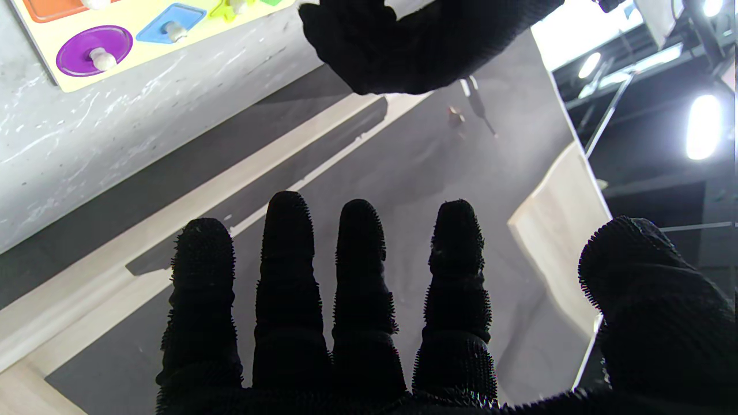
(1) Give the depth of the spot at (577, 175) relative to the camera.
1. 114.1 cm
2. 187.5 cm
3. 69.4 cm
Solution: 1
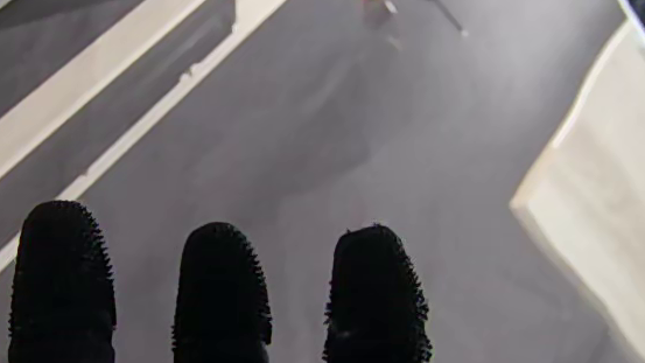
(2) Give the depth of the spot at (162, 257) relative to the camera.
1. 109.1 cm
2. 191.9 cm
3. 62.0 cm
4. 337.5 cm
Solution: 3
